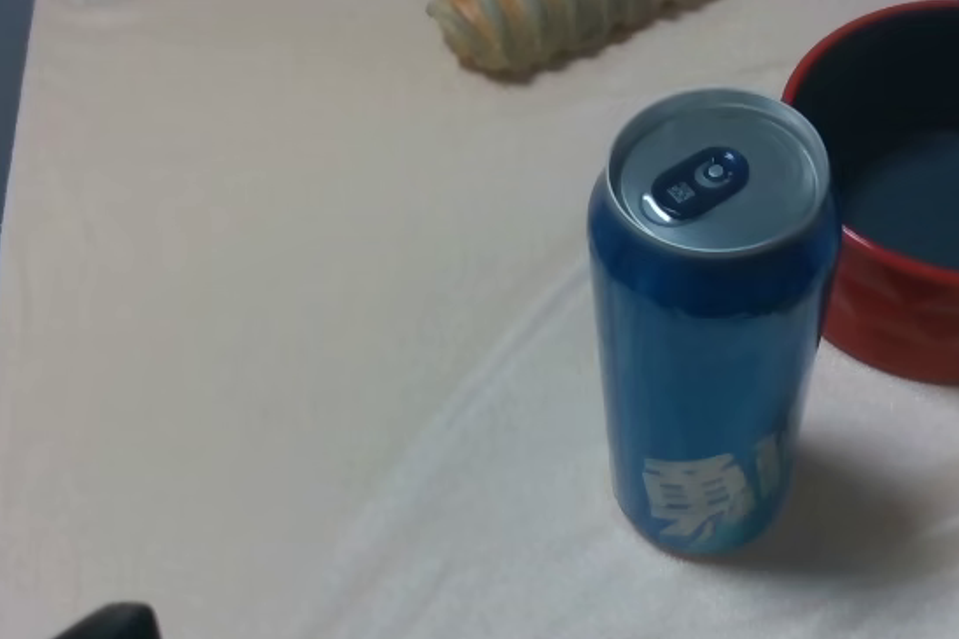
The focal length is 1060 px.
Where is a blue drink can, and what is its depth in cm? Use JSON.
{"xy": [716, 231], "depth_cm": 25.5}
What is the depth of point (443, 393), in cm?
43.2
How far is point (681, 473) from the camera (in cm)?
33.2
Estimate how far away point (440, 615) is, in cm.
38.2
